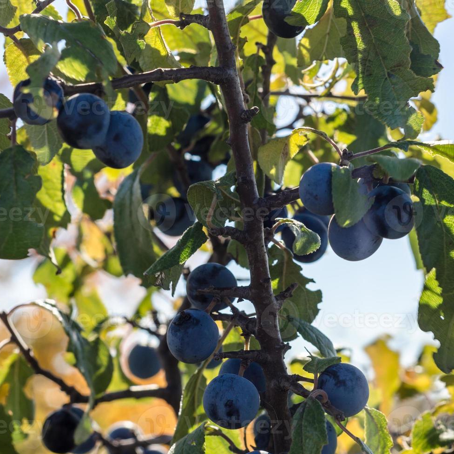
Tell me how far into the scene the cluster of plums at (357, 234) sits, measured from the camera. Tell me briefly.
About 279 mm from the camera.
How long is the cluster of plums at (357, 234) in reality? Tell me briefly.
That's around 43 mm.
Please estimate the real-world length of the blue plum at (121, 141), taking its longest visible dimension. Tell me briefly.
My estimate is 18 mm.
